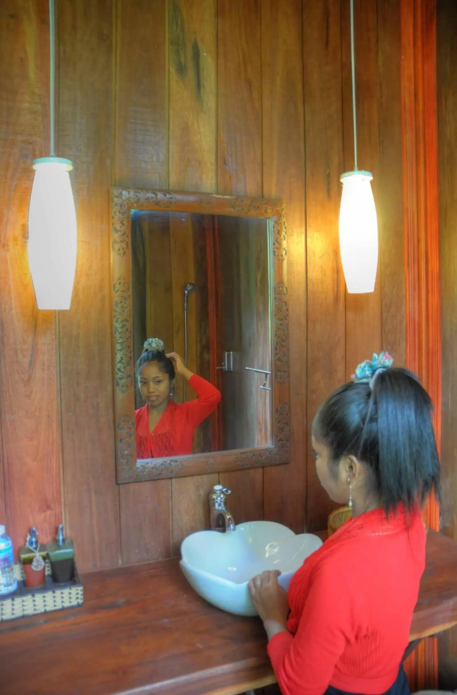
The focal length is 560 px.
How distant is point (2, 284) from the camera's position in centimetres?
134

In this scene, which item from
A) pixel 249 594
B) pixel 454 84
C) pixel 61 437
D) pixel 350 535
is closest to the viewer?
pixel 350 535

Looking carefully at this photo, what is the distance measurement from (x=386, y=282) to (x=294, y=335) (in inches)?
14.5

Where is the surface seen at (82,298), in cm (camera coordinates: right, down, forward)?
(-37, -12, 143)

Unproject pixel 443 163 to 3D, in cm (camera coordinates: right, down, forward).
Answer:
(68, -59, 179)

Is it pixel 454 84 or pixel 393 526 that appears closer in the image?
pixel 393 526

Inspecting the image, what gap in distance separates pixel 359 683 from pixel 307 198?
1.23 meters

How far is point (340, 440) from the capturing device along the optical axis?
40.6 inches

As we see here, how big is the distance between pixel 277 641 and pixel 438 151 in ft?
4.95

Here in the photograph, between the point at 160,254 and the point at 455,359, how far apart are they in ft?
3.35

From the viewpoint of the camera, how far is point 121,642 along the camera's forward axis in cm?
117

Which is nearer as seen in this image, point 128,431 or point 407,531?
point 407,531

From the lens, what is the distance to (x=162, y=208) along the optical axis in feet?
4.84

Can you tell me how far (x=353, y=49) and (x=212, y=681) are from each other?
1.67 meters

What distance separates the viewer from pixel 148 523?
153cm

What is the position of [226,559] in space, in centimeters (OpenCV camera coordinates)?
(0, 56, 149)

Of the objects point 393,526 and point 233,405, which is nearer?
point 393,526

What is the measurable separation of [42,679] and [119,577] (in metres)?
0.40

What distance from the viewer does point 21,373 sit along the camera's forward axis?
1377 mm

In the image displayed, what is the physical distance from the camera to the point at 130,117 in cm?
146

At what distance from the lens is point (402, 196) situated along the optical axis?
1.76 m

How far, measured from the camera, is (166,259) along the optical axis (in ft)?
4.86

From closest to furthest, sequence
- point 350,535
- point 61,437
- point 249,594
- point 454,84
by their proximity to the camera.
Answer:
point 350,535 < point 249,594 < point 61,437 < point 454,84
